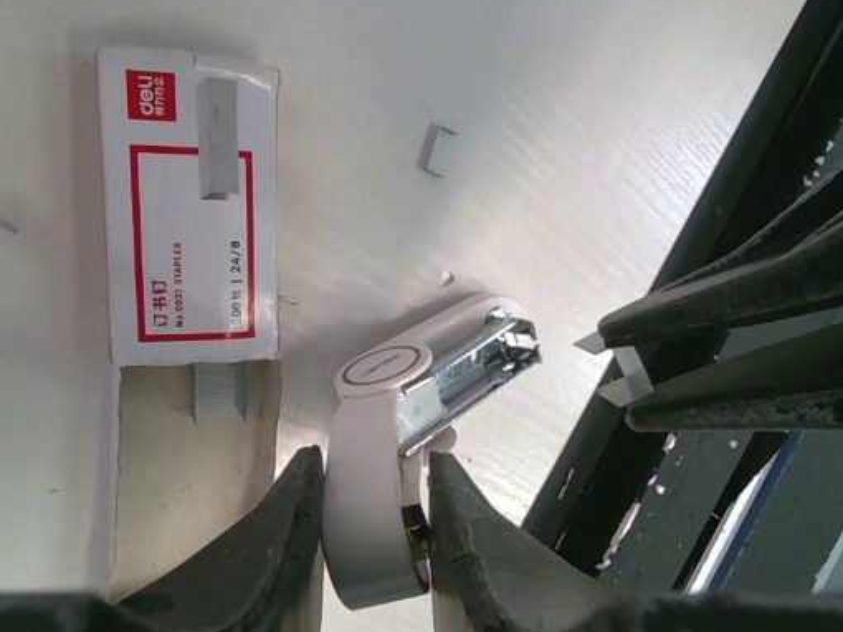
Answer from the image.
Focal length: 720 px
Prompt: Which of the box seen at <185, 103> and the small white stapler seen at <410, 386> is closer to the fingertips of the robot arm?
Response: small white stapler

